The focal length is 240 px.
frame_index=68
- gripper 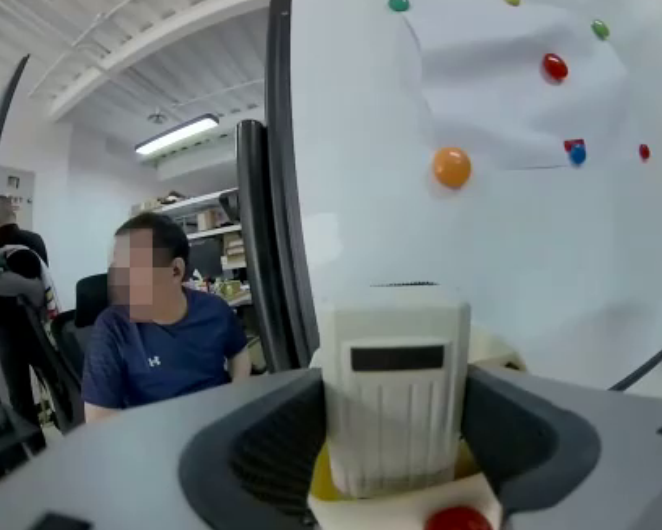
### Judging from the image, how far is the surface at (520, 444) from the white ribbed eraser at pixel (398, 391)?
about 5.0 cm

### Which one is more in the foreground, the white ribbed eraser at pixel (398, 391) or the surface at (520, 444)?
the surface at (520, 444)

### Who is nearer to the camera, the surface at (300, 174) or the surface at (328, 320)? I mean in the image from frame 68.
the surface at (328, 320)

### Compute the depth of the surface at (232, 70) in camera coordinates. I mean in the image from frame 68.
about 260.3 cm

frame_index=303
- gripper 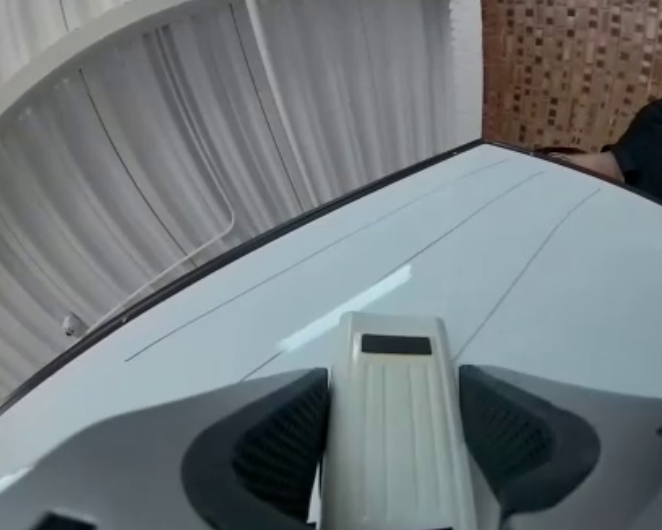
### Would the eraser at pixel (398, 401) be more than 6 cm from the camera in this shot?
yes

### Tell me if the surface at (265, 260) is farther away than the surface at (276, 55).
no

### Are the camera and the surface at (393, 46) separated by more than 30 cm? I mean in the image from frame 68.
no

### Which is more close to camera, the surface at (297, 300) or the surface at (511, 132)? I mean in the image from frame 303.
the surface at (297, 300)

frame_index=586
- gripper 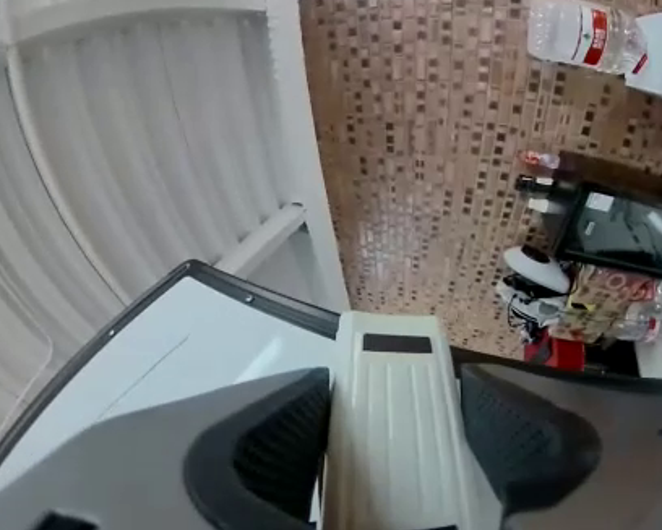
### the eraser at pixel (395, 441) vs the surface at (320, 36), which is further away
the surface at (320, 36)

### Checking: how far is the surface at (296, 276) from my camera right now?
about 272.8 cm

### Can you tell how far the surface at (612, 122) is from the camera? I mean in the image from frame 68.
about 12.8 cm

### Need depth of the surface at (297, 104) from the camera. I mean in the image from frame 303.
about 130.0 cm

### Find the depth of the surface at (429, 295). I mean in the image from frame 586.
about 201.5 cm

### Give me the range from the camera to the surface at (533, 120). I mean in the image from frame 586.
about 82.2 cm

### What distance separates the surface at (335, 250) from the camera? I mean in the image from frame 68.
about 23.4 cm

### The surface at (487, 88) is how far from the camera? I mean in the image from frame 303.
about 122.3 cm

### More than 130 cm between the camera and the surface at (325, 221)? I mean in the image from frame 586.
yes

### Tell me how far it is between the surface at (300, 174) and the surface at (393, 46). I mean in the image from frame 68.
about 15.3 cm

